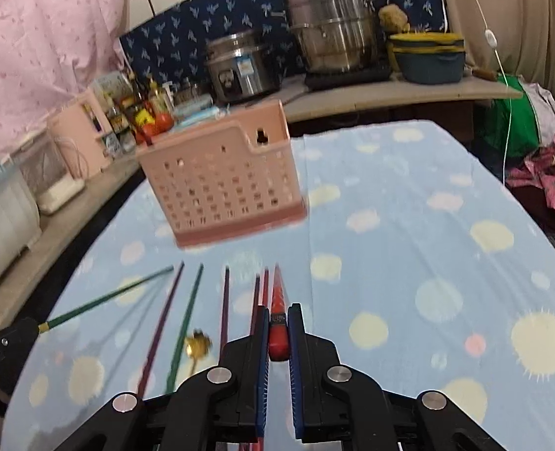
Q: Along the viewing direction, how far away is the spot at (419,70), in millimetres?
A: 714 millimetres
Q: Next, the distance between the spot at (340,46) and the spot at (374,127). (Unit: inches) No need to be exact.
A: 15 inches
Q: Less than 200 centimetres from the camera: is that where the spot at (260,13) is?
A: yes
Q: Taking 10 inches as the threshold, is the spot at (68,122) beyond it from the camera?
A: yes
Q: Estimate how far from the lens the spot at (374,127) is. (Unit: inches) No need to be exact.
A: 24 inches
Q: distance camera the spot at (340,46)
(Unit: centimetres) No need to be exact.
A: 80 centimetres
